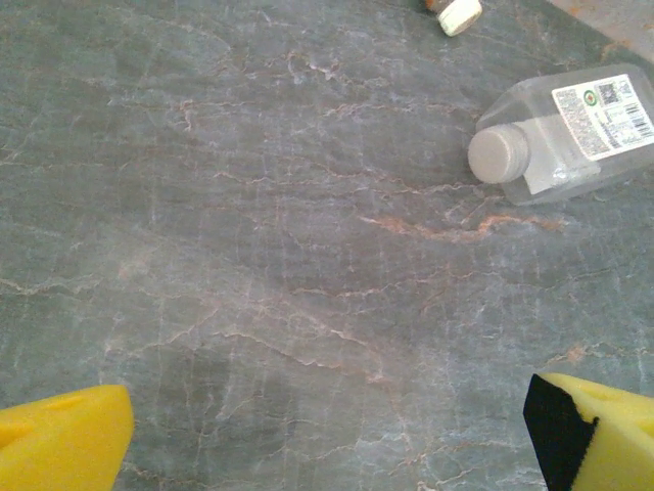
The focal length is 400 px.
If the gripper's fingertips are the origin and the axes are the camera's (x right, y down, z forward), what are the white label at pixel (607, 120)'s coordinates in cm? (21.2, -12.9, 20.3)
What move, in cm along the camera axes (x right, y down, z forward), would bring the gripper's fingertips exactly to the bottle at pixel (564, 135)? (16.7, -11.2, 18.3)
